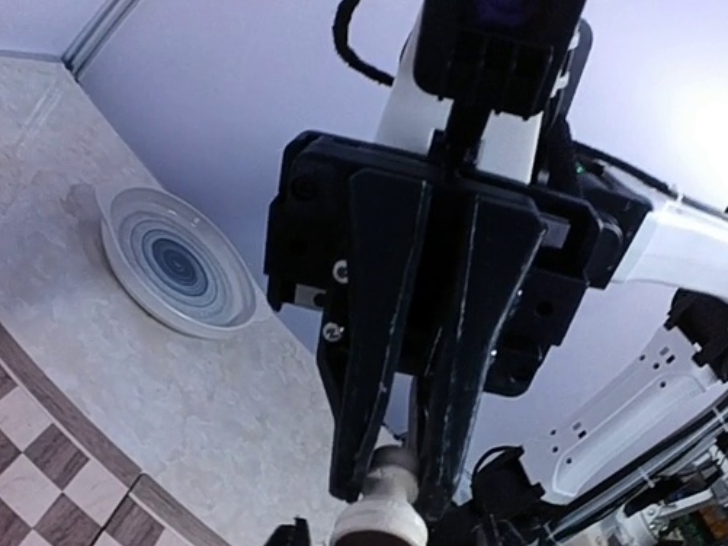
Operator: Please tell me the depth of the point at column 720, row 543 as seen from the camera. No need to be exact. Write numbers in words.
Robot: two hundred seventy-two centimetres
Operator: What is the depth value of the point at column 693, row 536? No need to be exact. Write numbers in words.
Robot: two hundred ninety-seven centimetres
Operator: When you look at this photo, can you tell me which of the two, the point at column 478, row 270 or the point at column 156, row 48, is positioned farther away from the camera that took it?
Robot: the point at column 156, row 48
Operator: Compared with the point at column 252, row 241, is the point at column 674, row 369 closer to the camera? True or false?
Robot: true
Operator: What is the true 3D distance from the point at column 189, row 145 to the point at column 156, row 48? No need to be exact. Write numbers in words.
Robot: fifteen centimetres
